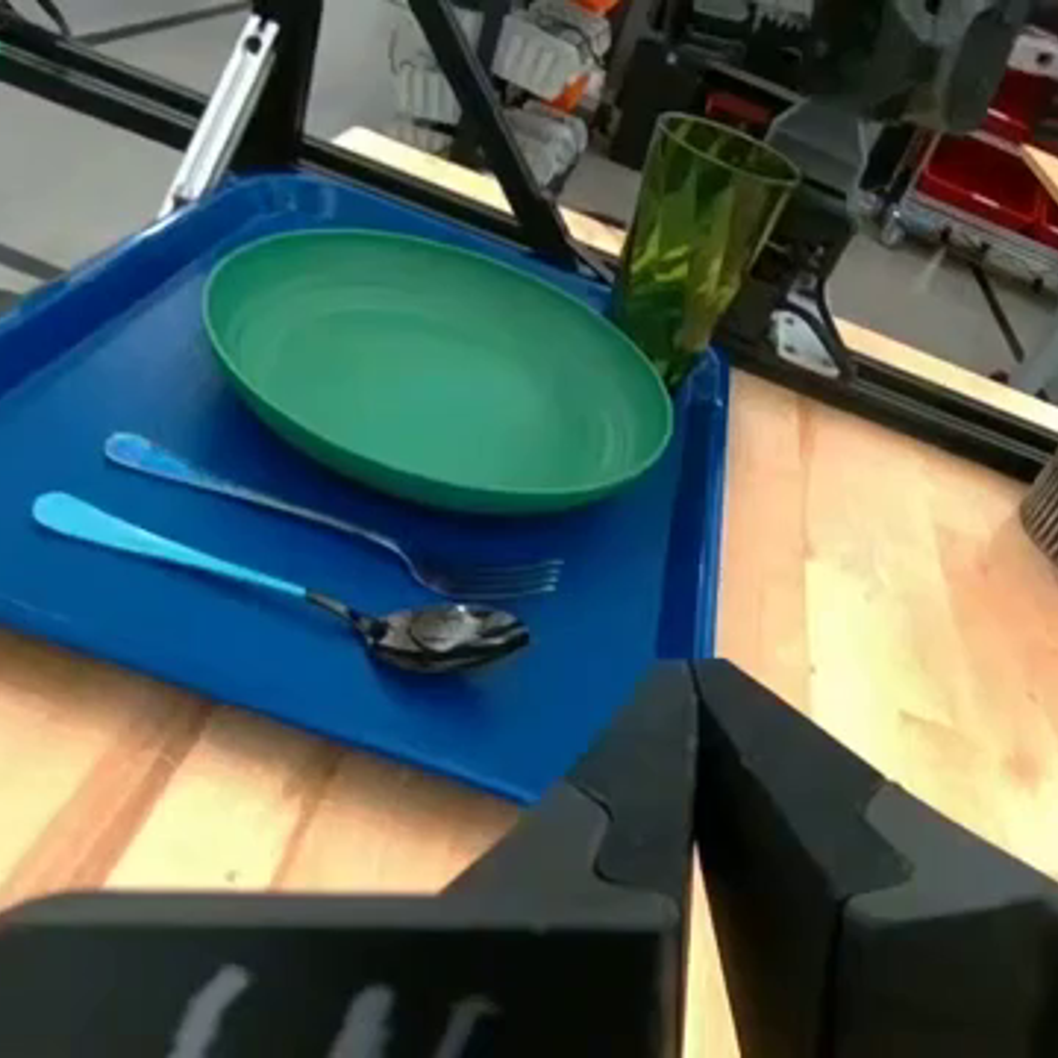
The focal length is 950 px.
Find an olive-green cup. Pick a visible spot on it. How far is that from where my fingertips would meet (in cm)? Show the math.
Where the fingertips would meet: pixel (684, 695), depth ≈ 10.9 cm
Olive-green cup: pixel (700, 239), depth ≈ 53.4 cm
Forward = object depth - fingertip depth = 53.4 - 10.9 = 42.5 cm
Right of the fingertips ≈ 5.0 cm
Down from the fingertips ≈ -18.3 cm
Distance = √(forward² + right² + down²) = √(42.5² + 5.0² + (-18.3)²) = 46.5 cm
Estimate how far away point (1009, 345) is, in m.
3.480
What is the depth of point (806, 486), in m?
0.589
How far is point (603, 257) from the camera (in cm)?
72.9
